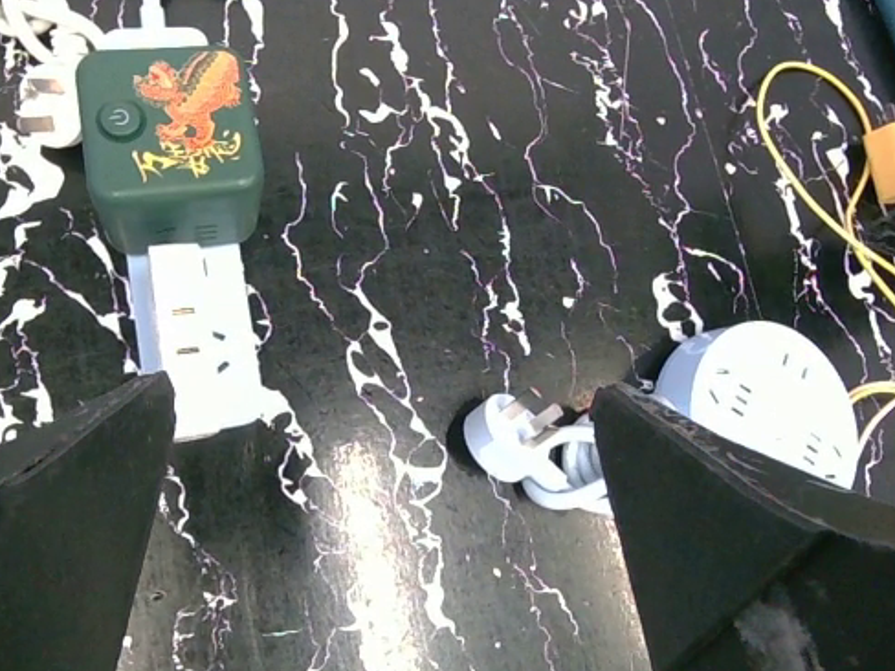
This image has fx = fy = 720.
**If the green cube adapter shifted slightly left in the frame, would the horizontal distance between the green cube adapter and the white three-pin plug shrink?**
no

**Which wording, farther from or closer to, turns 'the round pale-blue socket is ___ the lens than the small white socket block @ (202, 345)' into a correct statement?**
farther from

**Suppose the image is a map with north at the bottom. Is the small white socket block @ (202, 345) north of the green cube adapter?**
yes

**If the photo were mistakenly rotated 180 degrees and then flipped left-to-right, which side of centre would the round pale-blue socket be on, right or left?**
right

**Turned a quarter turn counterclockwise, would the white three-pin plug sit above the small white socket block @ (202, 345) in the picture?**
yes

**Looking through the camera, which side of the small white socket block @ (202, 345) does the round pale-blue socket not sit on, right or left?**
left

